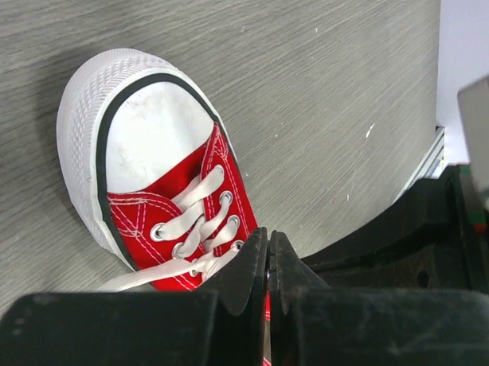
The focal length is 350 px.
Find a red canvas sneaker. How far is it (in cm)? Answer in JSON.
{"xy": [154, 179], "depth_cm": 15.4}
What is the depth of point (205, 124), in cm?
17.5
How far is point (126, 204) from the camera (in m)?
0.15
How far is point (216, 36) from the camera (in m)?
0.22
